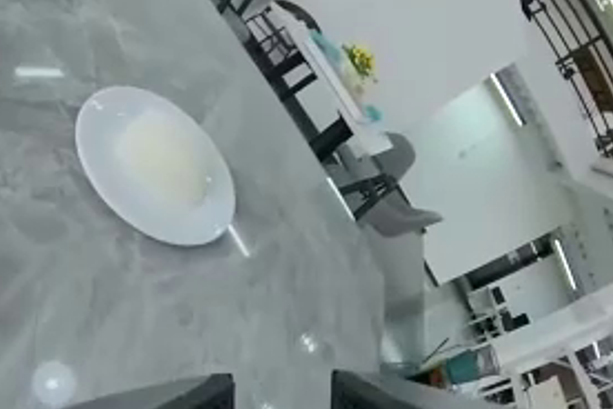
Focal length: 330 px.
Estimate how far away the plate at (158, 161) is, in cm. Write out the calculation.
Real span ≈ 16.0 cm
Edges: (87, 99), (222, 234)
Span in pixels = sqrt((222 - 87)^2 + (234 - 99)^2) = 191 px
Depth = focal length * real span / span in pixels = 330 * 16.0 / 191 = 27.6 cm
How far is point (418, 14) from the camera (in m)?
2.572
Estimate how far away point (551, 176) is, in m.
4.297
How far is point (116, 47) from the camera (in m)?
0.300
